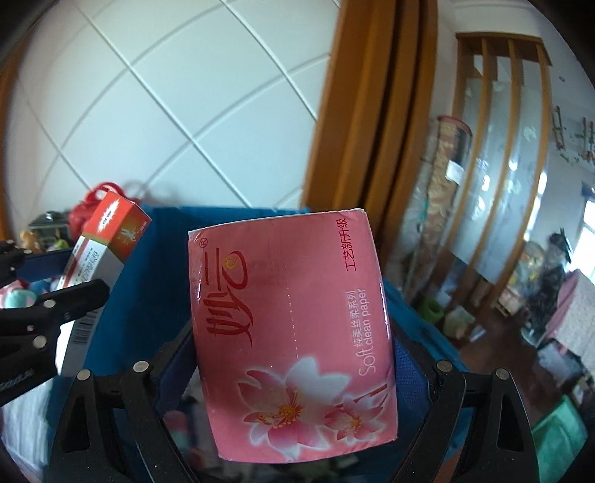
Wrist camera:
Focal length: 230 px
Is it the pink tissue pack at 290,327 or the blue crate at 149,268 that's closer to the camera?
pink tissue pack
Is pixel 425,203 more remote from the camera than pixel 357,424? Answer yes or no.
Yes
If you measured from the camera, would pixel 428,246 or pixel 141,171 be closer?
pixel 141,171
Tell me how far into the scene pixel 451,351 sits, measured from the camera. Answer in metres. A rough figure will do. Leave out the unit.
0.20
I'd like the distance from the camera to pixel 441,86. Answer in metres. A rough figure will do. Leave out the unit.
0.84
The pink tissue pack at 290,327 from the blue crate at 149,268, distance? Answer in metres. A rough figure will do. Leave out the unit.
0.44
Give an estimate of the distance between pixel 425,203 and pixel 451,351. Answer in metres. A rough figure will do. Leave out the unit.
0.98
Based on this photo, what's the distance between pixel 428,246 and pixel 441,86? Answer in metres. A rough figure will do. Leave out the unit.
0.96
